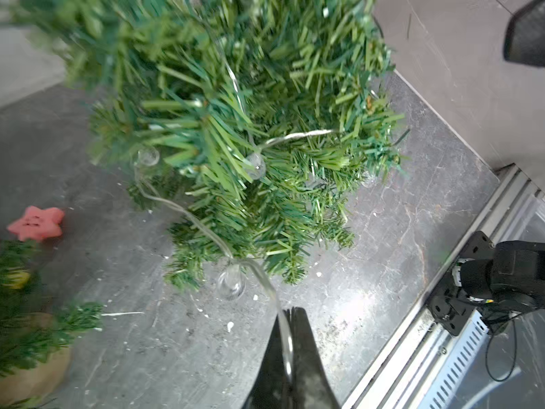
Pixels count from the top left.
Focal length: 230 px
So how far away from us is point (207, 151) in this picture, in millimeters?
103 mm.
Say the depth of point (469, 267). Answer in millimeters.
377 mm.
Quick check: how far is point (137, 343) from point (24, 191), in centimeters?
28.4 cm.
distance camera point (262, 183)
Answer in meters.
0.165 m.
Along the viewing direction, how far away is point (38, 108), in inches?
16.8 in.
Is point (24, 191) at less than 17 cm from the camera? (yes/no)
No.
